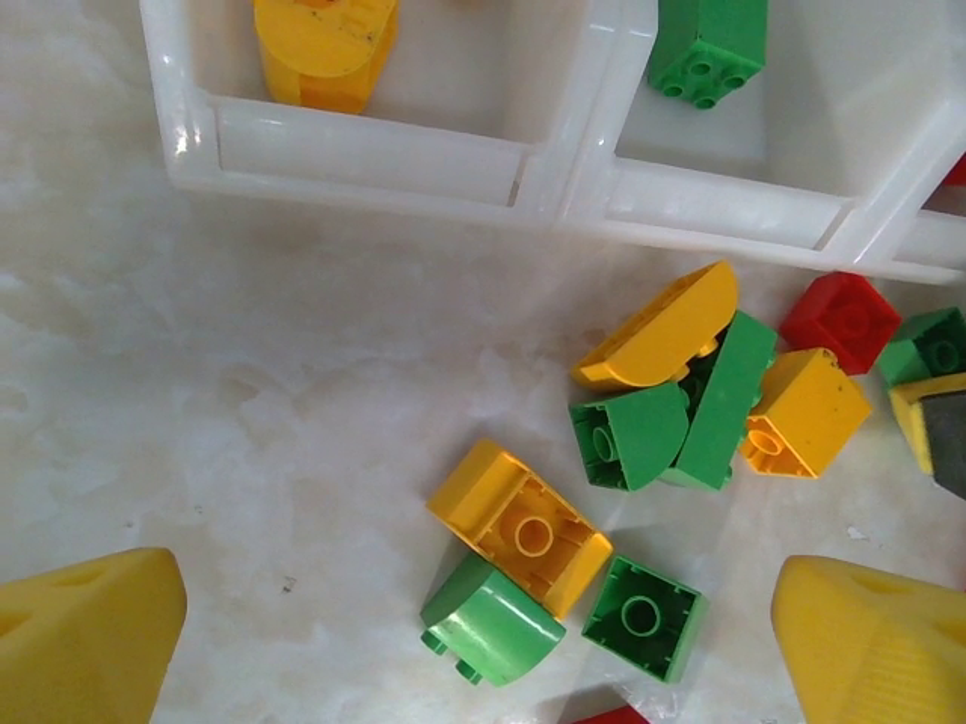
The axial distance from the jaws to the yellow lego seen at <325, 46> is 141 millimeters.
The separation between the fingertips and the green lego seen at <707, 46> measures 215 millimeters.
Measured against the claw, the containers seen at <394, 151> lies left.
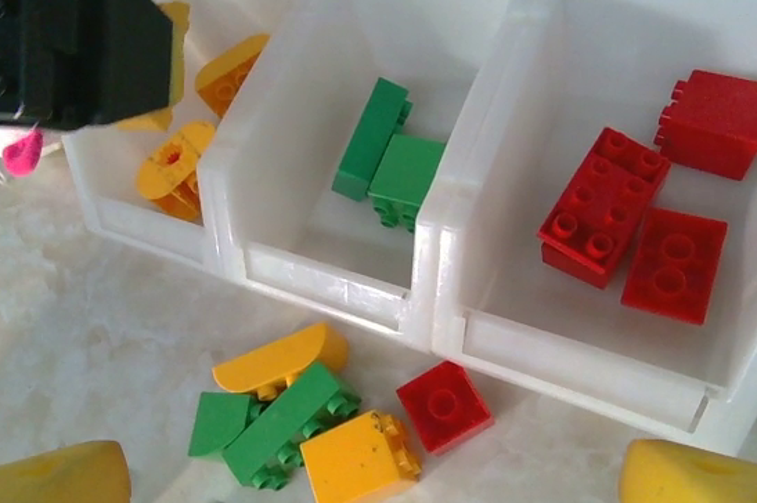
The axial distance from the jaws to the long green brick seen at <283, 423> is 125 millimeters.
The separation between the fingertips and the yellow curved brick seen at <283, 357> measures 178 millimeters.
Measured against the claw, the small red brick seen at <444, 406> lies right.
